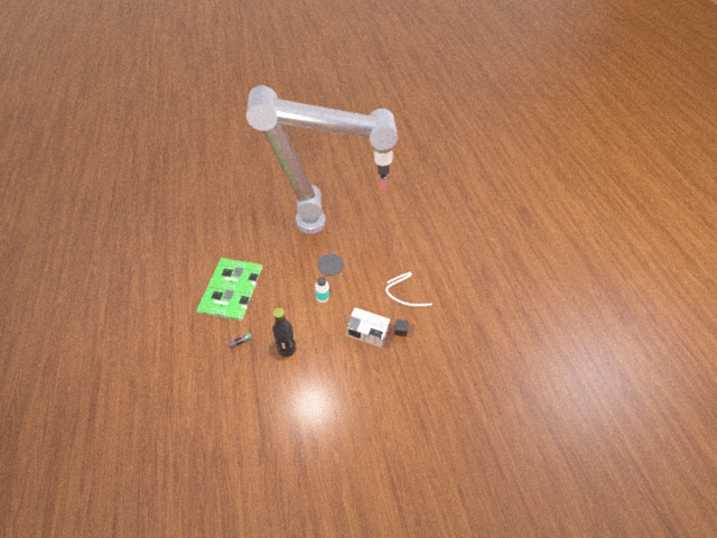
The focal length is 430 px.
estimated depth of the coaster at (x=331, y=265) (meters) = 1.58
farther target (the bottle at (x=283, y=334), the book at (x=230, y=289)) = book
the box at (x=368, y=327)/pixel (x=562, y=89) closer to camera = box at (x=368, y=327)
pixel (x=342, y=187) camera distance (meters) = 1.83
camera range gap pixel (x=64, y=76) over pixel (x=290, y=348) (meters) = 0.92
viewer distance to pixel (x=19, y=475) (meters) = 1.14
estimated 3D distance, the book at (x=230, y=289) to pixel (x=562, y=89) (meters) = 2.09
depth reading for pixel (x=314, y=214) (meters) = 1.60
